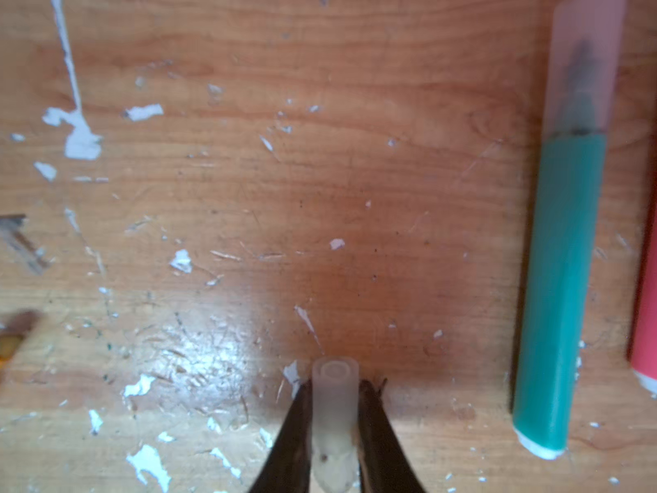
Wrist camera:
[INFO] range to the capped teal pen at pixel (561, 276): 82 mm
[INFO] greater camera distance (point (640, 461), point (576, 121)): point (640, 461)
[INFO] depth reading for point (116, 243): 90 mm
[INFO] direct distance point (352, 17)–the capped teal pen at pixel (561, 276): 96 mm
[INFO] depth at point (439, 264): 93 mm
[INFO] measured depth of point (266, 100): 83 mm
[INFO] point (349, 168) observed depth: 87 mm
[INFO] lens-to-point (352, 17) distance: 79 mm
